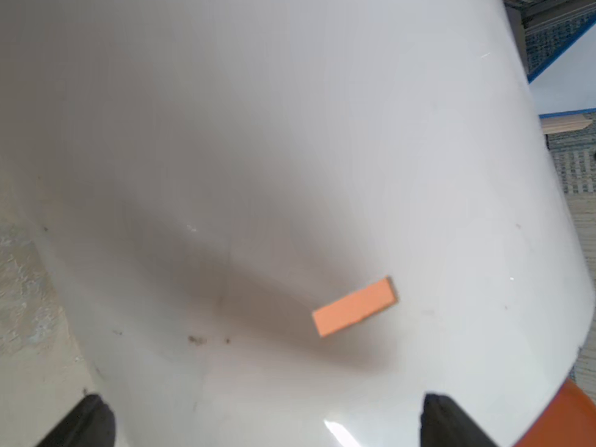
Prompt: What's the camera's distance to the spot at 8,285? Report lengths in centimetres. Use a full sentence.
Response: From the viewpoint of this photo, the spot at 8,285 is 25.8 cm away.

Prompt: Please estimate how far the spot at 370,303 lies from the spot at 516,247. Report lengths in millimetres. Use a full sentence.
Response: A straight line from the spot at 370,303 to the spot at 516,247 would be 52 mm long.

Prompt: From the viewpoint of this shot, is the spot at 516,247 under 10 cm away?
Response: No.

